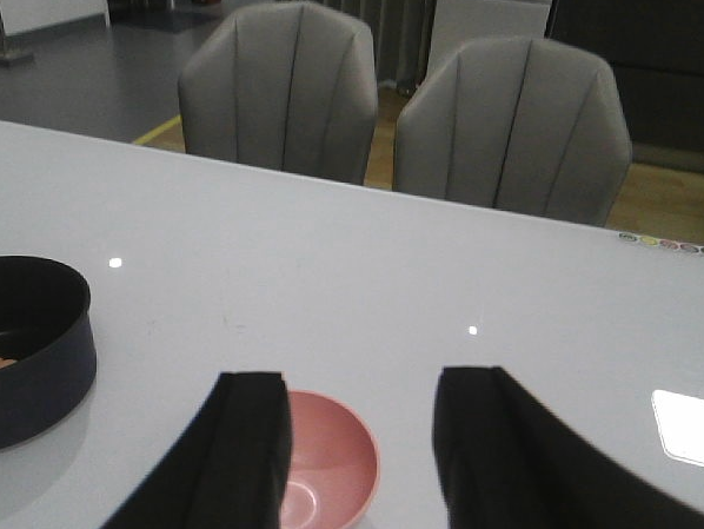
Input: Is pixel x=241, y=198 nearer to the camera than pixel x=661, y=286, or the other way round? Return JSON.
Output: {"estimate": "pixel x=661, y=286"}
Input: Give the depth of pixel x=616, y=328 relative to the camera. In centimetres, please. Round it. Return JSON.
Output: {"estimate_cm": 67}
Input: depth from camera for pixel x=337, y=375
In centimetres, please. Round it. Return JSON.
Output: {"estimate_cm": 57}
Input: How far is pixel x=632, y=309 located from pixel x=241, y=198? In centimetres, please. Round it. Return JSON.
Output: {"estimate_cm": 55}
Input: Next: pixel x=632, y=309 or pixel x=329, y=197, which is closer to the camera? Return JSON.
Output: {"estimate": "pixel x=632, y=309"}
Input: How far does pixel x=203, y=255 lie from the point of view of this shot? In centimetres, please. Round it. Return JSON.
Output: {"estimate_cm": 73}
Input: What's the straight distance from pixel x=337, y=375 over to pixel x=616, y=328? In centimetres, please. Round it. Return JSON.
Output: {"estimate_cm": 33}
